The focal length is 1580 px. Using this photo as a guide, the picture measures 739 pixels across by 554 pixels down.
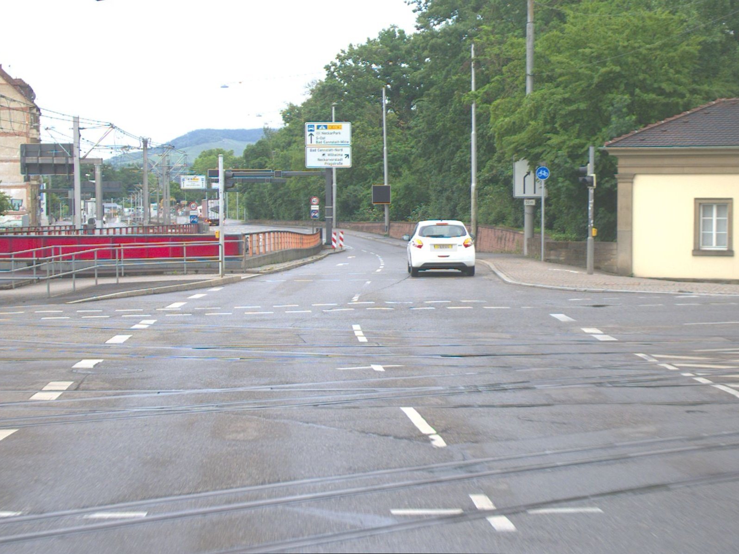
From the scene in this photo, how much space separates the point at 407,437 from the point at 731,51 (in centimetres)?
5037

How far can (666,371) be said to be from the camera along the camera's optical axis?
17631 mm

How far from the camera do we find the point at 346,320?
25206 mm

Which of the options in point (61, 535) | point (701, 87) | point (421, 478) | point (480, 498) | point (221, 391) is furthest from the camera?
point (701, 87)

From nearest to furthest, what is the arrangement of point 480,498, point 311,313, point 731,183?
point 480,498, point 311,313, point 731,183

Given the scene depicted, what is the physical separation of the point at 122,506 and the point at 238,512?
0.67 meters

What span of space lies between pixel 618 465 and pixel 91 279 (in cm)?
2812

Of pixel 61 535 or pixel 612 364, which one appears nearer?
pixel 61 535

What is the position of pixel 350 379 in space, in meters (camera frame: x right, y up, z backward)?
(-0.20, -1.07, -16.69)

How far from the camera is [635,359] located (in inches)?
744

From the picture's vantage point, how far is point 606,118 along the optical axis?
55.2 meters

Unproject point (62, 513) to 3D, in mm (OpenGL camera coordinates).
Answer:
(-1731, -1322, -8915)

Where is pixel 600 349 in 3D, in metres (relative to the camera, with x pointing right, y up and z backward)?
(2.95, -0.93, -20.28)

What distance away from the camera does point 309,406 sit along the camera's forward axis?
1457 centimetres

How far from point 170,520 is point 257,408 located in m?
5.90

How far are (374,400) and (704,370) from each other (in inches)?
177

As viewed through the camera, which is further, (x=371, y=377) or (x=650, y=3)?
(x=650, y=3)

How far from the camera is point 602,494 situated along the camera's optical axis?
9.67 metres

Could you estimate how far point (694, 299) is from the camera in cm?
2896

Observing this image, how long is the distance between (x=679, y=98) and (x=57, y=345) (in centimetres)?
3720

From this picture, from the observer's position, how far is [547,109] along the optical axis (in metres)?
56.5

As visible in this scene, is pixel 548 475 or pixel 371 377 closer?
pixel 548 475

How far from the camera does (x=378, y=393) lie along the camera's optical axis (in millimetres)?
15711
